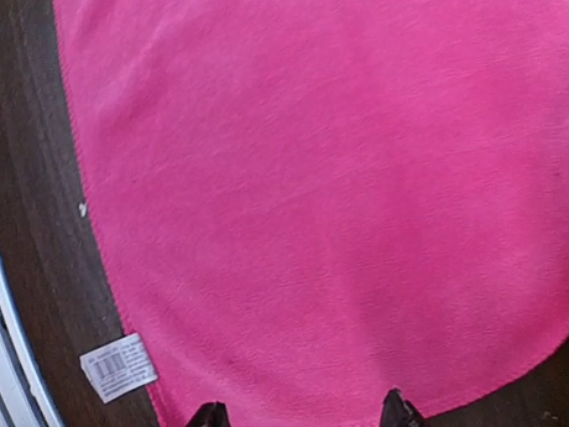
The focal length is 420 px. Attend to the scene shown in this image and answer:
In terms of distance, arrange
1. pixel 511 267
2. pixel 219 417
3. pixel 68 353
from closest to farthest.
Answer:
1. pixel 219 417
2. pixel 511 267
3. pixel 68 353

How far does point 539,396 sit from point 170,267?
0.201 m

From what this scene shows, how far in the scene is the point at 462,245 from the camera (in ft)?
0.598

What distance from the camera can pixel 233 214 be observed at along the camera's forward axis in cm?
19.1

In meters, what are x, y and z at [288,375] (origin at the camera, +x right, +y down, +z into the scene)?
(0.002, 0.077, 0.189)

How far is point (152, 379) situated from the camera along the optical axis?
0.191 metres

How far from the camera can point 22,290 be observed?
202 millimetres

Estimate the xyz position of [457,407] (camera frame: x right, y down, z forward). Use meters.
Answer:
(0.084, 0.097, 0.181)

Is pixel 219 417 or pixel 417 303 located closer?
pixel 219 417

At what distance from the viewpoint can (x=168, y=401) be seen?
0.635ft

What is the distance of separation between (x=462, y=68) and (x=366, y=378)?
155mm

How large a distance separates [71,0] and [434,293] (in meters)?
0.252

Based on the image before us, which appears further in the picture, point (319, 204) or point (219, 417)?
point (319, 204)

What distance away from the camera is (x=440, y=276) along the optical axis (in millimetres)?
183

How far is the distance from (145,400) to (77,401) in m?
0.044

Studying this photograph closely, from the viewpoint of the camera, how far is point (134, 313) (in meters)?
0.195

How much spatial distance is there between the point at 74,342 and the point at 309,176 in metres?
0.152

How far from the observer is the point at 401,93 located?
0.606ft

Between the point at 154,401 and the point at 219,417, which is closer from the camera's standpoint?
the point at 219,417

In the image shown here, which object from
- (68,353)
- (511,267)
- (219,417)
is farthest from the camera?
(68,353)

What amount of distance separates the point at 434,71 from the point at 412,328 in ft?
0.400

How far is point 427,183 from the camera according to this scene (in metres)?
0.184

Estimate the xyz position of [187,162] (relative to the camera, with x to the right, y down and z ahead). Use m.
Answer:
(-0.046, -0.024, 0.193)
